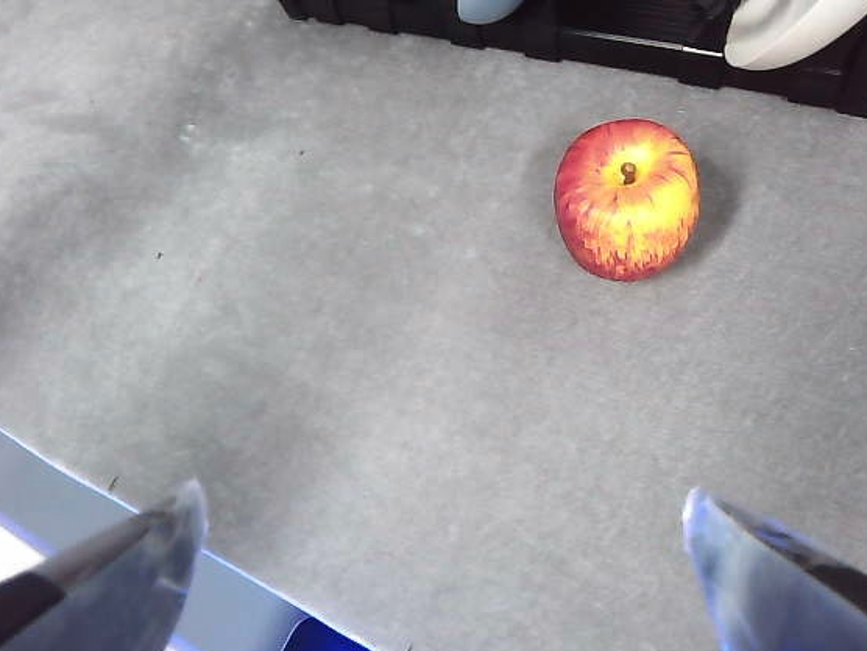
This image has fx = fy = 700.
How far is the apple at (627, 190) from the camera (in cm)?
33.5
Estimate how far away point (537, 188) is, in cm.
41.7
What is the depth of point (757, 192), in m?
0.375
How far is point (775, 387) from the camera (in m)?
0.339
